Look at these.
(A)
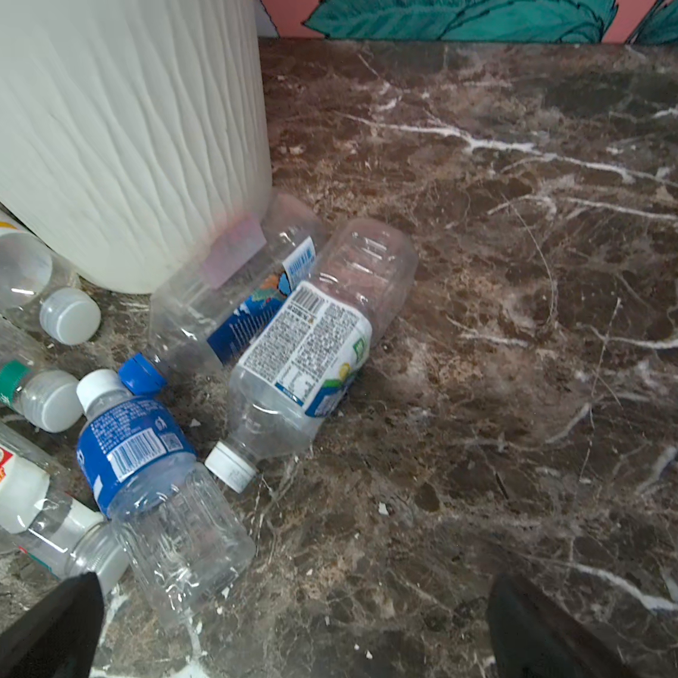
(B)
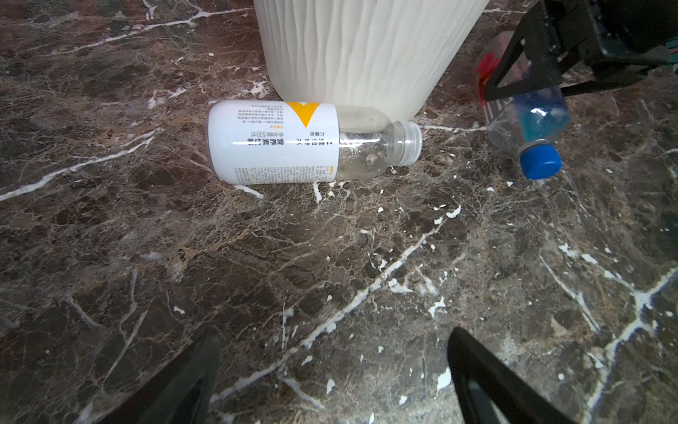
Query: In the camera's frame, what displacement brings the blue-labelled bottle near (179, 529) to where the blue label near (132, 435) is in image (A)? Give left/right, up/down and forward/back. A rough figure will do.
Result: left by 3 cm, then up by 5 cm, then forward by 2 cm
